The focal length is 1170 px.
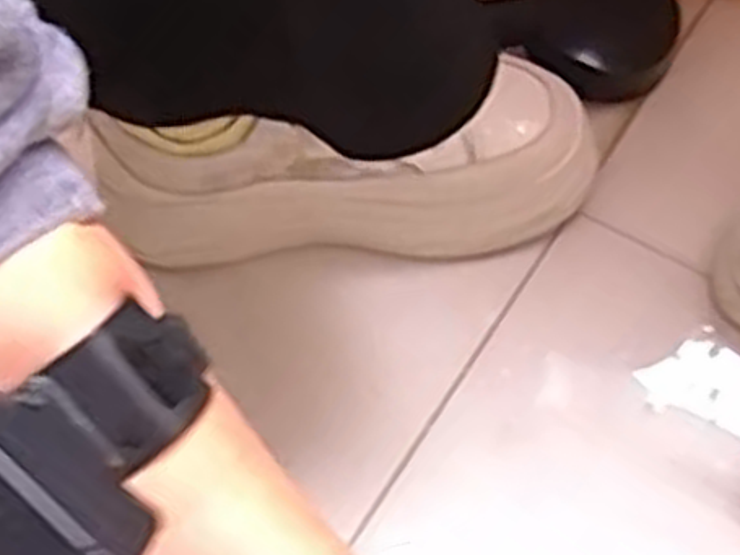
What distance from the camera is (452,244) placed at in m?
0.593

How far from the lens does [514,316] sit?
1.947 ft

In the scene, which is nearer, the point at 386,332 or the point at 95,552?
the point at 95,552

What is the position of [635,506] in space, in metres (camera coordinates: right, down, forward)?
(0.126, 0.110, 0.545)

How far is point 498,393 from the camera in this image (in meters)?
0.581

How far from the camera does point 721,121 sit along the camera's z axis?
62.1 cm

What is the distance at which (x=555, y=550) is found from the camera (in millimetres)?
549

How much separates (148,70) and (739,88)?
0.342 m

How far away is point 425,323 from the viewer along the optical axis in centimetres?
59.8

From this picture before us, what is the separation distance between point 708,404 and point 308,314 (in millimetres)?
207

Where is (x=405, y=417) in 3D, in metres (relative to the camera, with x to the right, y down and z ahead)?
(0.018, 0.070, 0.587)

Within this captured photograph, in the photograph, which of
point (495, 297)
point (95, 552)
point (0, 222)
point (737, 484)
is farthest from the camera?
point (495, 297)

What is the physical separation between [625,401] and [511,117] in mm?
148

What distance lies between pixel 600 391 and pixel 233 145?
210mm

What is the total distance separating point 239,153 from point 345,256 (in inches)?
3.57

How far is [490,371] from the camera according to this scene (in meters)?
0.586

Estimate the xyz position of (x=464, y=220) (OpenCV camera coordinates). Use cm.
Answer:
(4.7, -2.8, 58.0)

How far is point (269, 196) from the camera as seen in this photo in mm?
590

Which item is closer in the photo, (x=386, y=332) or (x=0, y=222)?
(x=0, y=222)

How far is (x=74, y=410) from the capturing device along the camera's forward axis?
0.297 meters

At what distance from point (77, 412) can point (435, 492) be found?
0.988 ft

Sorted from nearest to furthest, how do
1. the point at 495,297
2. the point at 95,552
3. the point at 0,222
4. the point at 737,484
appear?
the point at 95,552
the point at 0,222
the point at 737,484
the point at 495,297
